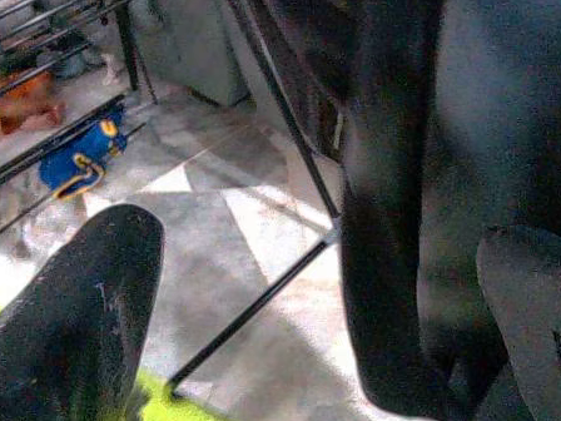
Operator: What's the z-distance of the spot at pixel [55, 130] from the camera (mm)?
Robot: I'd estimate 1157 mm.
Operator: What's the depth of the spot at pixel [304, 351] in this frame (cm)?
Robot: Around 81.5 cm.
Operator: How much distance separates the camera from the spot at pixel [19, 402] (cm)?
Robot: Approximately 5.5 cm.
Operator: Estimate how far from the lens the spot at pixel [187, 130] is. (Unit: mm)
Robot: The depth is 1151 mm.
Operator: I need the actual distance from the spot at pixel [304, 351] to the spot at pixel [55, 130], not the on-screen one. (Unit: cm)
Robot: The distance is about 76.4 cm.
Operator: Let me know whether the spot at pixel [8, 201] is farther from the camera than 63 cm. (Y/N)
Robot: Y.
